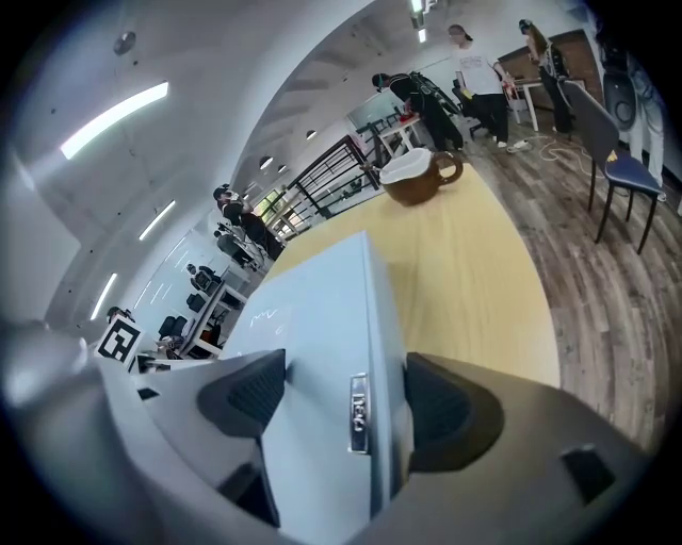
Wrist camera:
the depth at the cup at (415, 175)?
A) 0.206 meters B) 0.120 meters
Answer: A) 0.206 meters
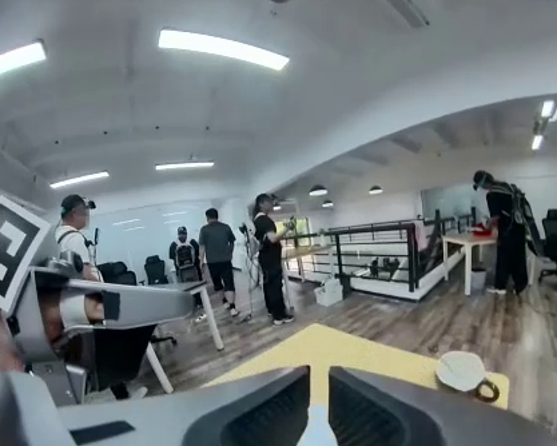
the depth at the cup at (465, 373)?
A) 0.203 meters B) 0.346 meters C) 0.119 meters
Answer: A) 0.203 meters
